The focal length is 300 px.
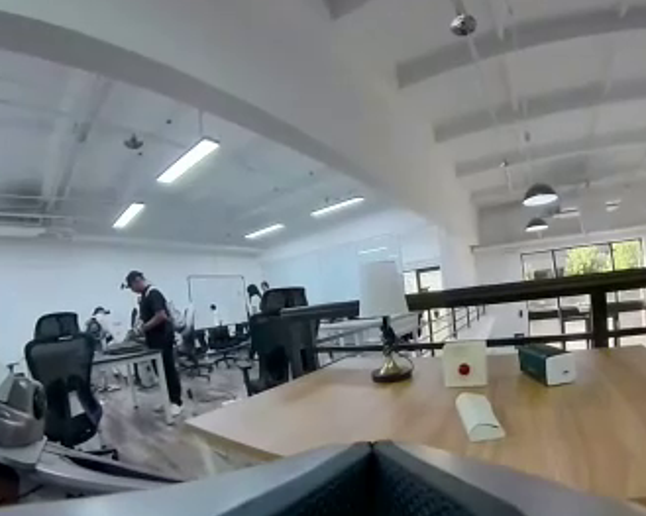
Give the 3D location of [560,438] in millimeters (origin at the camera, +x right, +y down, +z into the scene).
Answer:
(378, 284, 327)

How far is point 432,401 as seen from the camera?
2.057ft

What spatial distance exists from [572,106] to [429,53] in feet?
7.41

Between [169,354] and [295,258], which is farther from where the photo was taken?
[295,258]

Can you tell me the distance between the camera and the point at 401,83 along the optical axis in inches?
138.57

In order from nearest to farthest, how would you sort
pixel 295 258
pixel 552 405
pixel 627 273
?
pixel 552 405, pixel 627 273, pixel 295 258

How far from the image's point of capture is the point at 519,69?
3.02 m

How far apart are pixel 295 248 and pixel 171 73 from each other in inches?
208.52

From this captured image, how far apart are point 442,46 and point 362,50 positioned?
938 millimetres

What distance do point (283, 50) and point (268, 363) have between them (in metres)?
2.26

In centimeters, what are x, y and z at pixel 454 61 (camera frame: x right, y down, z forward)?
(149.2, -243.6, 310.7)

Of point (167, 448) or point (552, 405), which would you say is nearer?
point (552, 405)

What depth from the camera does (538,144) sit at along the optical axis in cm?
417.3

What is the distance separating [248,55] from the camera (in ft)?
5.72

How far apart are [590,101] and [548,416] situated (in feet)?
16.15

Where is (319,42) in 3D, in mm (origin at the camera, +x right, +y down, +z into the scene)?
(-83, -1896, 2381)

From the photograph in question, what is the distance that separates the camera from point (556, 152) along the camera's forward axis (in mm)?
4073

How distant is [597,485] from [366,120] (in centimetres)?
313.3

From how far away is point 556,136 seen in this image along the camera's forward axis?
3.88 metres

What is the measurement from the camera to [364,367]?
109.2 cm

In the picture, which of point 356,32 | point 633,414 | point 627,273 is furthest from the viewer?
point 356,32

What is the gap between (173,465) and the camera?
1.86 metres
